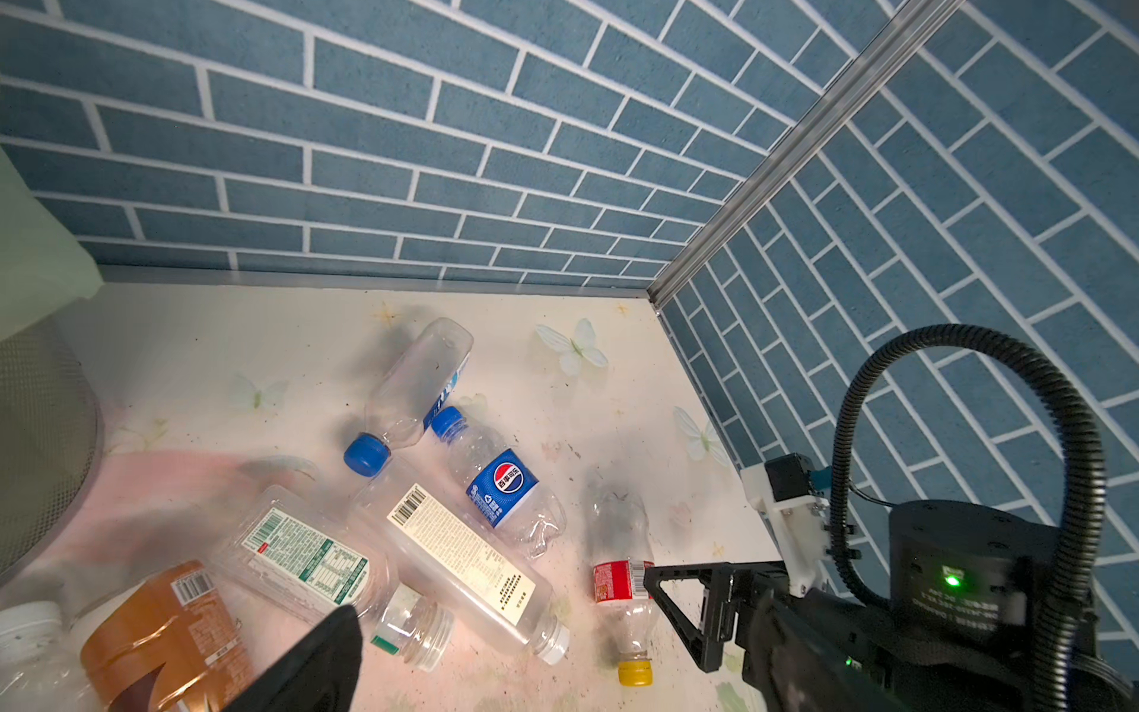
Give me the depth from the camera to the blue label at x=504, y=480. 36.4 centimeters.
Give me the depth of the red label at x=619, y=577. 37.7 centimeters.
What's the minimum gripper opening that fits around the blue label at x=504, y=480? 5.3 centimeters.
